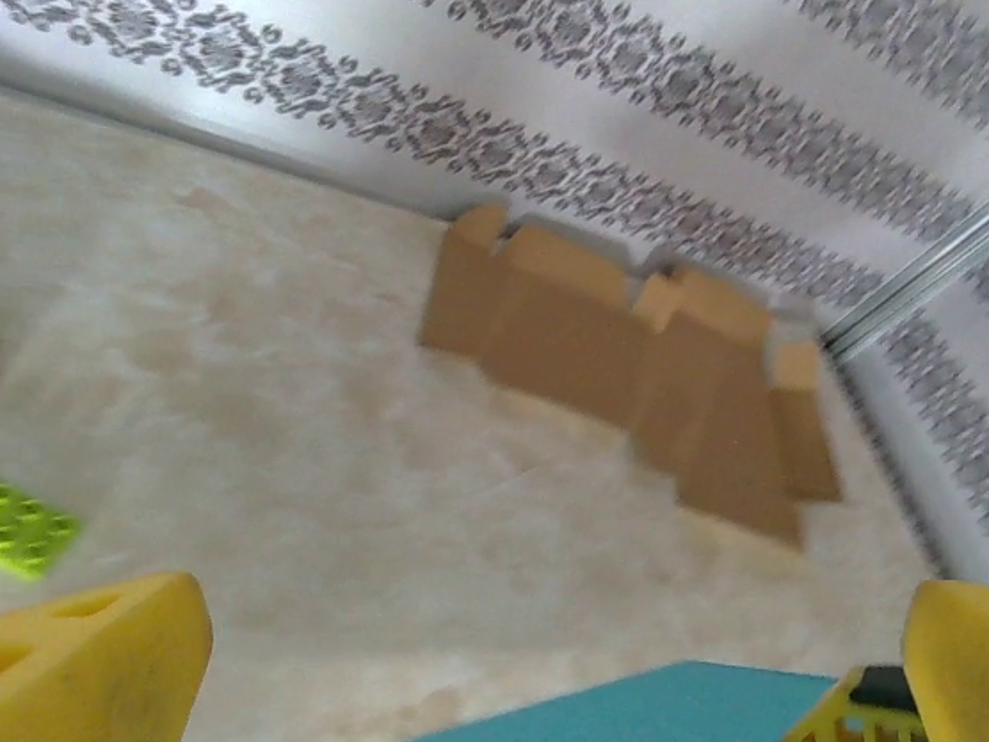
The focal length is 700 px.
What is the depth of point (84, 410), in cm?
39.2
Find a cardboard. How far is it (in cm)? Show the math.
Location: (666, 362)
Edge pixels: (448, 232), (833, 472)
Size in the image = √((833 − 448)² + (472 − 232)²) = 454 px
True size ≈ 44.8 cm
Distance from the camera = focal length × true size ÷ size in the image = 700 × 44.8 ÷ 454 = 69.1 cm
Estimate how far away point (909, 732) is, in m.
0.215
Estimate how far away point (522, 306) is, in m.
0.642
